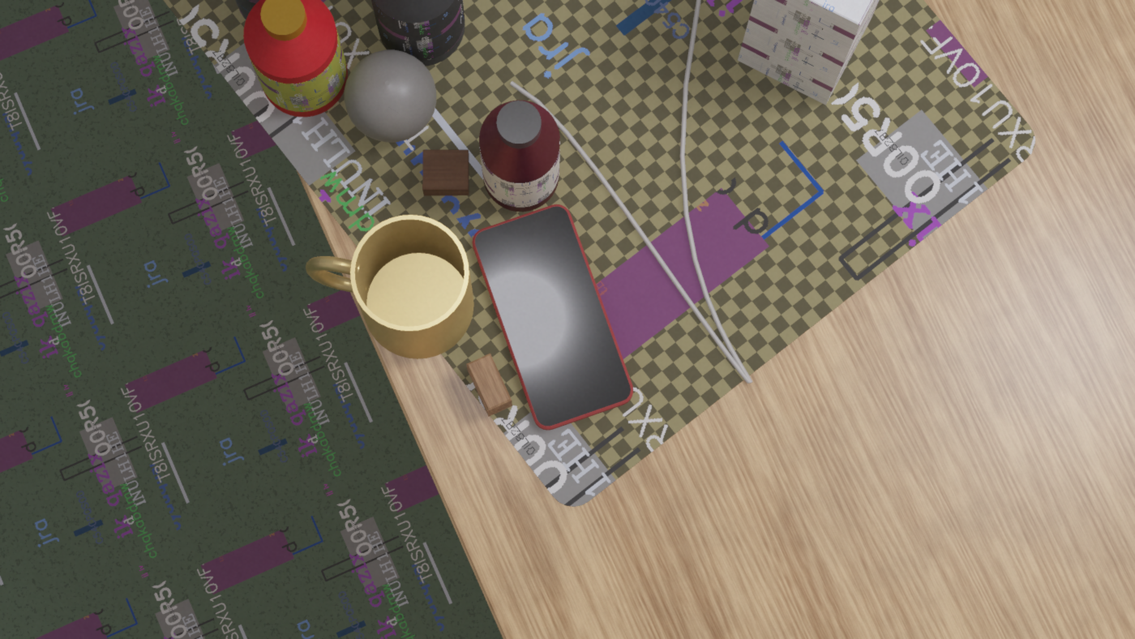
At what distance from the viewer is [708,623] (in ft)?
5.47

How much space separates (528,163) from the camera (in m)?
1.61

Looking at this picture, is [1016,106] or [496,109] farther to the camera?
[1016,106]

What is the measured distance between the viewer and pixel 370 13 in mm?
1747

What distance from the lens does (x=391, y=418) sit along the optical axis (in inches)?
92.81

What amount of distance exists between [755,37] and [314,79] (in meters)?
0.31

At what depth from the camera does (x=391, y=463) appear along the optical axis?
2.35 meters

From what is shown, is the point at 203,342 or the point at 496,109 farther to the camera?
the point at 203,342

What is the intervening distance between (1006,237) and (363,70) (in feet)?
1.59

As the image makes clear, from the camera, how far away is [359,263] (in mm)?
1617

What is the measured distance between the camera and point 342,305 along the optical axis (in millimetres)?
2378

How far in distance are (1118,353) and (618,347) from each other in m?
0.36

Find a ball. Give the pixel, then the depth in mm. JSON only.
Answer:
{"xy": [390, 96], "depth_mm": 1668}

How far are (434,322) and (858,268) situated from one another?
1.080 ft

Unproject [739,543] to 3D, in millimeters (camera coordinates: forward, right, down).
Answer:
(1678, 123, 160)

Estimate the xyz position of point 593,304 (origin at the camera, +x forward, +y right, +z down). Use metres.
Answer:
(1.700, 0.019, -0.011)

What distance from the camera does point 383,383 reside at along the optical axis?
2364mm

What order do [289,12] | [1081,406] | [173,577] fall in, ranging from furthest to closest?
[173,577] → [1081,406] → [289,12]
